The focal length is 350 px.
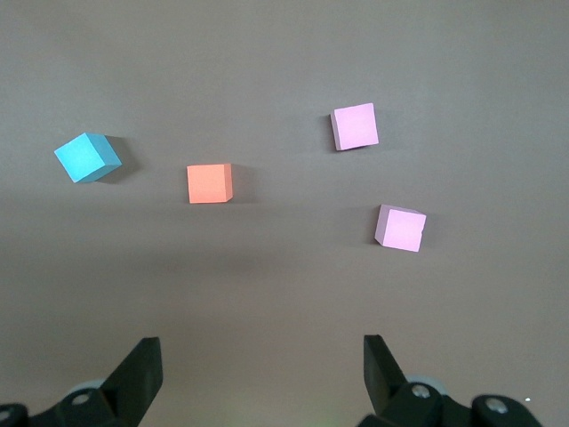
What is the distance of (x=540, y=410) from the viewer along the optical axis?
0.662 m

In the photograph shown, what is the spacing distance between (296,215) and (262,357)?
28.4 centimetres

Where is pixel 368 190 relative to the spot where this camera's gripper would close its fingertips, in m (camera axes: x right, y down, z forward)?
(0.153, -0.102, 0.437)

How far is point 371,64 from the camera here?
0.565m

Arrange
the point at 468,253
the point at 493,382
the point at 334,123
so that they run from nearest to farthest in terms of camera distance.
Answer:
the point at 334,123 → the point at 468,253 → the point at 493,382

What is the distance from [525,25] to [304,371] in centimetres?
70.9

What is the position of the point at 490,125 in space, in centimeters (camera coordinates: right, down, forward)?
(34.3, -15.0, 57.4)

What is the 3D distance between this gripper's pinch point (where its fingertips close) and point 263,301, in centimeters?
48.9

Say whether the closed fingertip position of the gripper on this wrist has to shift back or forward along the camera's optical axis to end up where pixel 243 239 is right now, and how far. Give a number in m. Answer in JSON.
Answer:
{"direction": "forward", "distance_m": 0.459}

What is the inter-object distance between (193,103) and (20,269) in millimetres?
457

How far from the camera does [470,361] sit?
64.9 centimetres

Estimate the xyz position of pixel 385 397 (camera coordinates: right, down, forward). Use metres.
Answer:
(0.034, 0.063, 0.118)

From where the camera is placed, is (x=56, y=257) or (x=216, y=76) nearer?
(x=216, y=76)

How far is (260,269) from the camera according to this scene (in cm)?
63.1

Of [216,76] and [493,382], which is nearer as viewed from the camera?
[216,76]

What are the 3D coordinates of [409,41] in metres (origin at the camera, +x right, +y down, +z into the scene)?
(0.200, -0.283, 0.556)

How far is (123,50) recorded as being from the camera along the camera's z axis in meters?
0.572

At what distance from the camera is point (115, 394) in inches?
4.41

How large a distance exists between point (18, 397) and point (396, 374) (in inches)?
34.65

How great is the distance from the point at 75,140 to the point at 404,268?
594mm

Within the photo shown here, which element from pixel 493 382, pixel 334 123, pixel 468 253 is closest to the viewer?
pixel 334 123

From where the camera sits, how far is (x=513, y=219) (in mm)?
600

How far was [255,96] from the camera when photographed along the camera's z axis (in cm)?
57.9

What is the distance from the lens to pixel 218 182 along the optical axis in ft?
1.783

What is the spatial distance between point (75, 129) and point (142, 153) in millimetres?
125

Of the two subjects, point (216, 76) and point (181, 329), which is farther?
point (181, 329)

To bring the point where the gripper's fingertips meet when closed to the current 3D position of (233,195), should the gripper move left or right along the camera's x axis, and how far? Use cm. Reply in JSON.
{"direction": "left", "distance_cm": 8.3}
